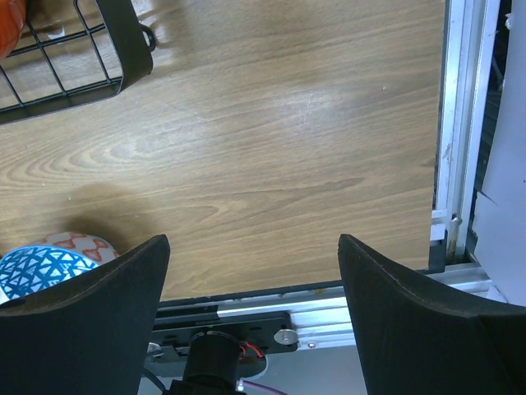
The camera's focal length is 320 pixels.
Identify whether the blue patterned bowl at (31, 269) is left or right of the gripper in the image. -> left
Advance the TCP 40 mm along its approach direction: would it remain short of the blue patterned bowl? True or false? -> true
